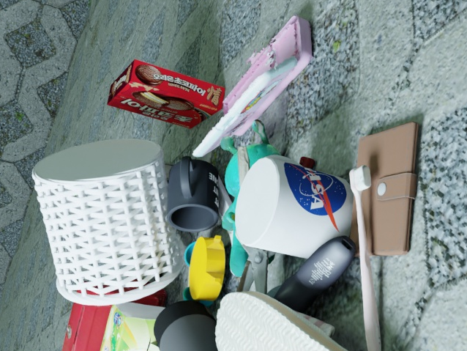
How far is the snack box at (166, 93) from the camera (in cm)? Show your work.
Edge pixels: (114, 80), (220, 110)
Physical size ~ 17.9 cm
Size in pixels = sqrt((220 - 114)**2 + (110 - 80)**2) = 110 px
Focal length ~ 670 px
Distance from the camera = focal length * physical size / size in pixels = 670 * 17.9 / 110 = 109.0 cm
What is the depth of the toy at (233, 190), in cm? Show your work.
Edge pixels: (232, 137), (235, 276)
Physical size ~ 16.8 cm
Size in pixels = sqrt((235 - 232)**2 + (276 - 137)**2) = 139 px
Distance from the camera = focal length * physical size / size in pixels = 670 * 16.8 / 139 = 81.0 cm
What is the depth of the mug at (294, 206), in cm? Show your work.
Edge pixels: (235, 206), (353, 207)
Physical size ~ 12.3 cm
Size in pixels = sqrt((353 - 235)**2 + (207 - 206)**2) = 118 px
Distance from the camera = focal length * physical size / size in pixels = 670 * 12.3 / 118 = 69.8 cm
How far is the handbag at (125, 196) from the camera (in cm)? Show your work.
Edge pixels: (62, 202), (166, 201)
Physical size ~ 17.2 cm
Size in pixels = sqrt((166 - 62)**2 + (202 - 201)**2) = 104 px
Distance from the camera = focal length * physical size / size in pixels = 670 * 17.2 / 104 = 110.8 cm
